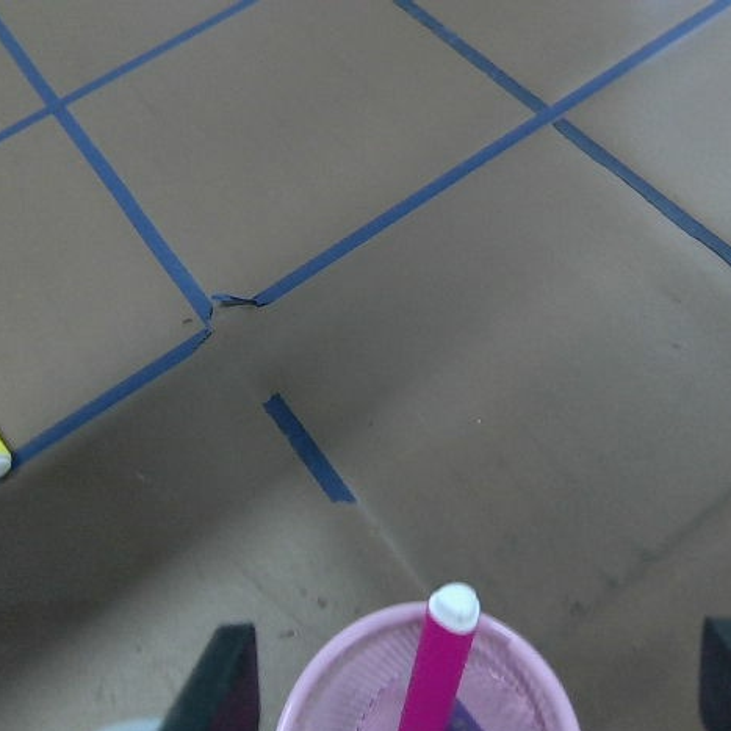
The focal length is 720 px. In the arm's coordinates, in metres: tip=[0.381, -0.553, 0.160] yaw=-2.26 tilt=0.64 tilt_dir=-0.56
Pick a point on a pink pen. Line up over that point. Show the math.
Pink pen: pixel (442, 666)
Going straight down, the gripper lands at: (488, 696)
Offset right in the image ≈ -0.012 m
Offset up in the image ≈ 0.004 m
Image right, in the arm's axes = (cos(yaw), sin(yaw)) = (cos(-2.26), sin(-2.26)) = (-0.636, -0.772)
Image up, in the arm's axes = (-sin(yaw), cos(yaw)) = (0.772, -0.636)
Move = offset right · image right + offset up · image up = -0.012 · (-0.636, -0.772) + 0.004 · (0.772, -0.636) = (0.011, 0.007) m
Goal = tip + move = (0.381, -0.553) + (0.011, 0.007) = (0.392, -0.546) m
Distance to move = √(0.011² + 0.007²) = 0.013 m
Lined up already (within 0.02 m)? 0.013 < 0.02, so yes
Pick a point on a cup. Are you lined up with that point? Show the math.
Cup: pixel (340, 689)
Going straight down, the gripper lands at: (488, 696)
Offset right in the image ≈ -0.047 m
Offset up in the image ≈ 0.002 m
Image right, in the arm's axes = (cos(yaw), sin(yaw)) = (cos(-2.26), sin(-2.26)) = (-0.636, -0.772)
Image up, in the arm's axes = (-sin(yaw), cos(yaw)) = (0.772, -0.636)
Move = offset right · image right + offset up · image up = -0.047 · (-0.636, -0.772) + 0.002 · (0.772, -0.636) = (0.031, 0.035) m
Goal = tip + move = (0.381, -0.553) + (0.031, 0.035) = (0.412, -0.518) m
Distance to move = √(0.031² + 0.035²) = 0.047 m
Lined up (within 0.02 m)? 0.047 ≥ 0.02, so no
